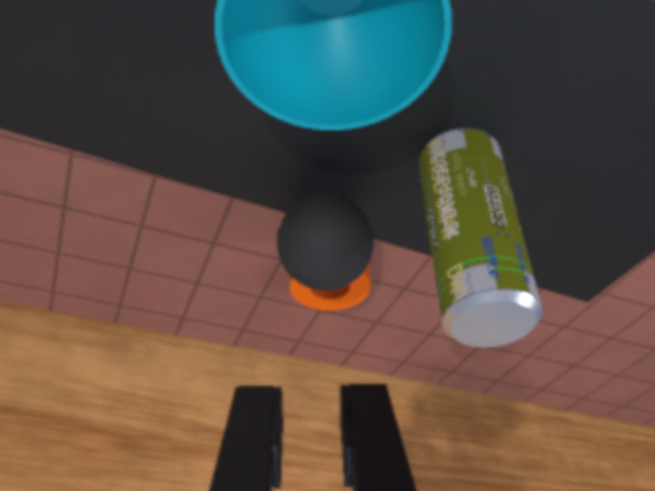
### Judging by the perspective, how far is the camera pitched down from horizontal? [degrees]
40 degrees

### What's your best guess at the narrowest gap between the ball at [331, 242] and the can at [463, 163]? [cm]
4.1 cm

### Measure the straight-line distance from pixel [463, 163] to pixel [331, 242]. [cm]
9.5 cm

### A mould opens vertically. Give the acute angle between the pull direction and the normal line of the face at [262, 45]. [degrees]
59 degrees

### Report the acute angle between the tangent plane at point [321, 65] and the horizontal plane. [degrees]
55 degrees

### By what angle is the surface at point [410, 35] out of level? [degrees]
60 degrees

